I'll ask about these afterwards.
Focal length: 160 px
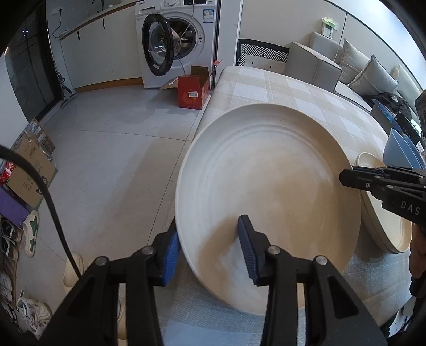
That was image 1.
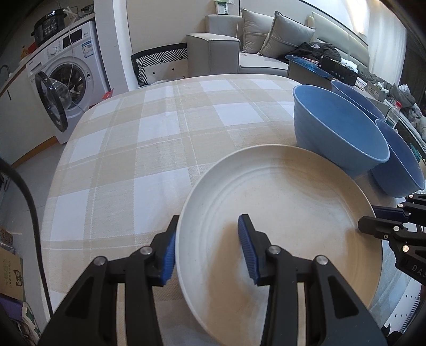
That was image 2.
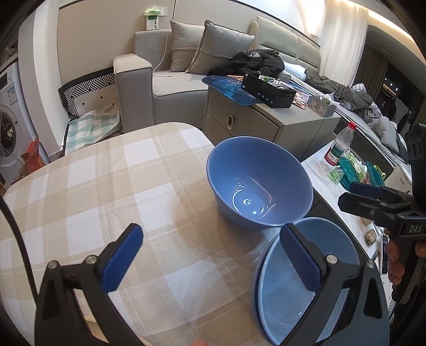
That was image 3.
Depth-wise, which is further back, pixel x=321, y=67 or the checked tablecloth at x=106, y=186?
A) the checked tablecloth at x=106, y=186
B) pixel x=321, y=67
B

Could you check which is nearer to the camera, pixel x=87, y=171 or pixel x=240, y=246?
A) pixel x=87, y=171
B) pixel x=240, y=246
B

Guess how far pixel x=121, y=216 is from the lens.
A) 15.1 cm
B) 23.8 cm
B

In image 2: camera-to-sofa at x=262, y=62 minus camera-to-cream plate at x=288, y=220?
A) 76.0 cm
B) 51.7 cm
A

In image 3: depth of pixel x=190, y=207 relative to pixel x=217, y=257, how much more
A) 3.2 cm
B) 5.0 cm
B

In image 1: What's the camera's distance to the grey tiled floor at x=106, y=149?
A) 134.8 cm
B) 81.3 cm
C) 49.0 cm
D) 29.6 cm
B

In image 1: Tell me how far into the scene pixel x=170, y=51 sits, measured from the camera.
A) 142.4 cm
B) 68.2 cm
B

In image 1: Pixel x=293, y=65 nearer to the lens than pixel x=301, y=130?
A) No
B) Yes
A

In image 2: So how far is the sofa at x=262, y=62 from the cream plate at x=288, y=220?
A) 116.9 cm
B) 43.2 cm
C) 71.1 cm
A

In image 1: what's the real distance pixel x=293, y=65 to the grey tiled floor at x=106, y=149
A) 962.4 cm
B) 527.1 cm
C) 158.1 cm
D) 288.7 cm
C

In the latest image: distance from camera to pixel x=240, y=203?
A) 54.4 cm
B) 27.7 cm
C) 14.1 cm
B

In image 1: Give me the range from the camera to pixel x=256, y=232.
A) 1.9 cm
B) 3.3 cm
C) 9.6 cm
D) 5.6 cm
C

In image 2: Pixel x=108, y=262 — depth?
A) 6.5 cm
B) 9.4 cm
A

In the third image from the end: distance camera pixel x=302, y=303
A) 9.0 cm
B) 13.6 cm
A

